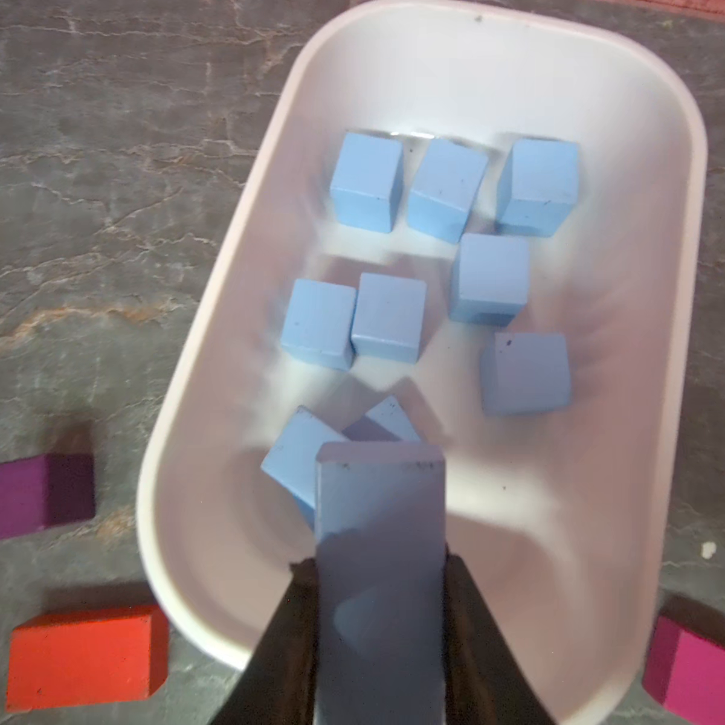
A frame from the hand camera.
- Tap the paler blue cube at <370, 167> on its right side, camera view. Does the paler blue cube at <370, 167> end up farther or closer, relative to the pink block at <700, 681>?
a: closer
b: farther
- b
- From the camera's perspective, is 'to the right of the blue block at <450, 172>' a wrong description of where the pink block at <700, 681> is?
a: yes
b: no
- b
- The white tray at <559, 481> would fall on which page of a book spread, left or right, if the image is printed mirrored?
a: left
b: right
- a
